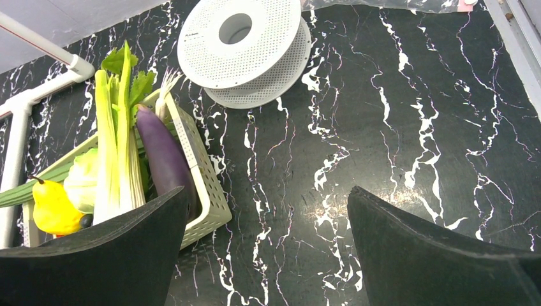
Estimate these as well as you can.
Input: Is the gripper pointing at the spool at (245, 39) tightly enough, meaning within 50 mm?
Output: no
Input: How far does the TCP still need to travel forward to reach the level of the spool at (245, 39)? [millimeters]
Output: 295 mm ahead.
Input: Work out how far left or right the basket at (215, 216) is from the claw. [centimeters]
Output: For the basket at (215, 216): 6.4 cm to the left.
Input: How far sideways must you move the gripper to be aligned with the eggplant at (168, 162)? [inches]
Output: Roughly 4.7 in to the left.
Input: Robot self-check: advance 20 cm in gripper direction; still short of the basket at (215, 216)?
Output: no
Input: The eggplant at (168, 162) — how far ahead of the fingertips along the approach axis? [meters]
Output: 0.126 m forward.
